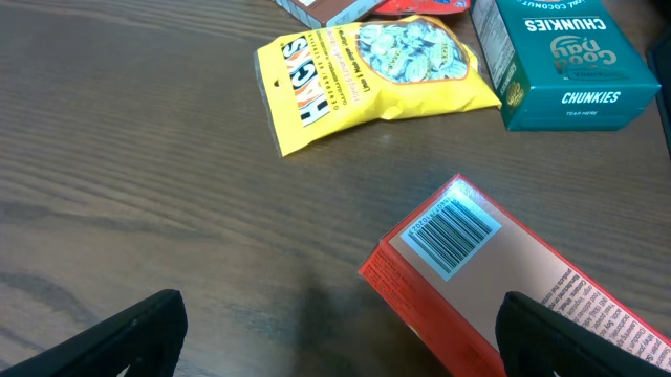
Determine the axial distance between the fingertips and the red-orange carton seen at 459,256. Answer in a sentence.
Only counting the approach direction, the red-orange carton is forward of the fingertip plane by 5.4 cm.

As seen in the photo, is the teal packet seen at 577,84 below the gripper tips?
No.

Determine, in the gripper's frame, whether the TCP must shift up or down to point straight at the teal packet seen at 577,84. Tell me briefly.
It's up in the gripper's frame.

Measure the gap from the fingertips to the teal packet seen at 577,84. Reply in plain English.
Straight-line range from the fingertips to the teal packet seen at 577,84: 21.2 cm.

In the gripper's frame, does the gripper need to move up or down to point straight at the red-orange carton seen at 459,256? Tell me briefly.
You'd move down.

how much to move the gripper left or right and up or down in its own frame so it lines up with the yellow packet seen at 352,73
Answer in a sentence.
It's 1.0 cm right and 4.0 cm up in the gripper's frame.

